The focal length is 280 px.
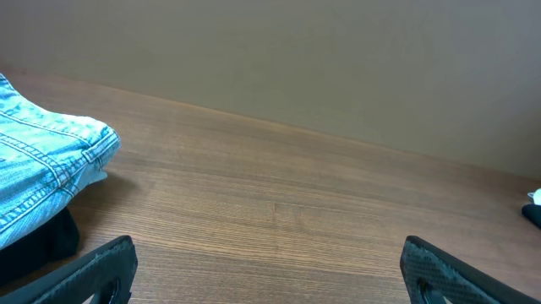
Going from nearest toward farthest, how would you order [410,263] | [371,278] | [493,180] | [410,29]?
[410,263] → [371,278] → [410,29] → [493,180]

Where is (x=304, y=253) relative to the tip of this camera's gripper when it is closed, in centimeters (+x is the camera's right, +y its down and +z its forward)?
(4.0, 8.5, 22.7)

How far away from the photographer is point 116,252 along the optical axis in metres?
0.08

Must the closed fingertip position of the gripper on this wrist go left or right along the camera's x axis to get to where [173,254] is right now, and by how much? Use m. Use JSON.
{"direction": "left", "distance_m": 0.098}

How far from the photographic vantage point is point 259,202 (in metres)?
0.38

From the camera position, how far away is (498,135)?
26.79 inches

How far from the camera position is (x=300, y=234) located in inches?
13.67

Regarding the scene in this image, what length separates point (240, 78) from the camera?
1.865ft

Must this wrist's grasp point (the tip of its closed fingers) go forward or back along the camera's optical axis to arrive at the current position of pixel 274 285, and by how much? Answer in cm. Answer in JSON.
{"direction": "forward", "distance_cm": 18.2}

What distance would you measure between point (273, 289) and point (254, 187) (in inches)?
6.32

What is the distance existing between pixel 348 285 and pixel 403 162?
0.41m

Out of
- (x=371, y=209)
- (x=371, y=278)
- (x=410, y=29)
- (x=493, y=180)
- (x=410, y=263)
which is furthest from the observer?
(x=493, y=180)

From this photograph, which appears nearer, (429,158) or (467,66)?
(467,66)

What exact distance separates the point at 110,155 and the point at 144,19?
12.66 inches

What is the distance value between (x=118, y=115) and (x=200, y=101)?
168mm

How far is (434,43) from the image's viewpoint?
549mm

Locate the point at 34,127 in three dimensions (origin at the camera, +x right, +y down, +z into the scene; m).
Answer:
(-0.236, -0.025, 0.271)

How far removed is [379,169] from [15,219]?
21.67 inches

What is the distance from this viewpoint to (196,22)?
0.51 metres

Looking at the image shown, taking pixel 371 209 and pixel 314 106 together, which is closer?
pixel 371 209

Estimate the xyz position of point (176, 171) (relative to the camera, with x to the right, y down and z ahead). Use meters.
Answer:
(-0.135, 0.026, 0.390)

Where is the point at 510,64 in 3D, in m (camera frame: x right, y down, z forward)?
(0.511, -0.189, 0.581)

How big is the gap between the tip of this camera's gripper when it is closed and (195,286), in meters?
0.20

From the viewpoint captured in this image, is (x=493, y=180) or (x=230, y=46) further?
(x=493, y=180)

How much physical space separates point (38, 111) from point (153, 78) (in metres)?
0.29

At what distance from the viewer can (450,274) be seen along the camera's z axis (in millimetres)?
70

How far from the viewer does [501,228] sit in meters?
0.49
